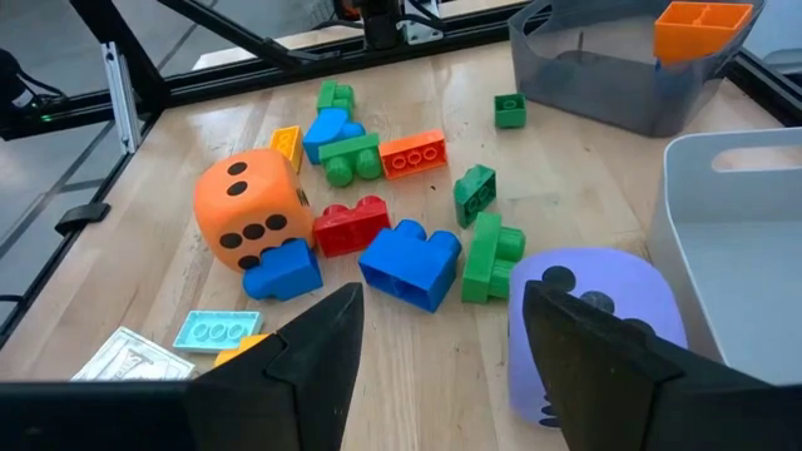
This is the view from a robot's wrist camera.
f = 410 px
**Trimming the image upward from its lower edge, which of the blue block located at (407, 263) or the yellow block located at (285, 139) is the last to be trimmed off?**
The yellow block

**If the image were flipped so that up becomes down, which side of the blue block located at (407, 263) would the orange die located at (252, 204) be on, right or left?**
Left

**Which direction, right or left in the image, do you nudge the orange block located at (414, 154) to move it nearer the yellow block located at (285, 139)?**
Left

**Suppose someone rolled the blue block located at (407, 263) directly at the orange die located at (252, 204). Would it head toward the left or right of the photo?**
Left

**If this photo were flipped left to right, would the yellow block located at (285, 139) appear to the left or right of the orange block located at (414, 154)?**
Right

